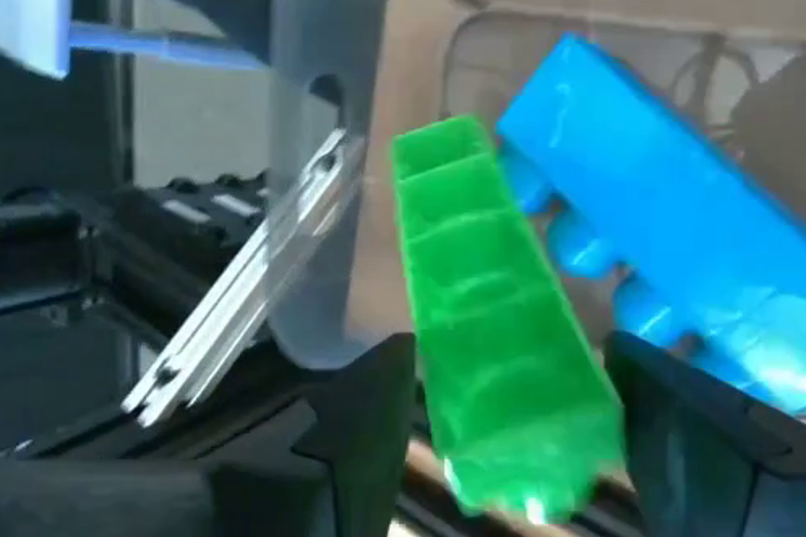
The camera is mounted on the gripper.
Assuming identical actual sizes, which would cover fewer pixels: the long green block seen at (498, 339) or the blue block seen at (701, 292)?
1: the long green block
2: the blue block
2
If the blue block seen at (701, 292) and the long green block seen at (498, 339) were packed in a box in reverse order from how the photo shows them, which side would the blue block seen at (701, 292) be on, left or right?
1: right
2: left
2
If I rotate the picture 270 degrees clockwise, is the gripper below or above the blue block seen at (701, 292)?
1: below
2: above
1
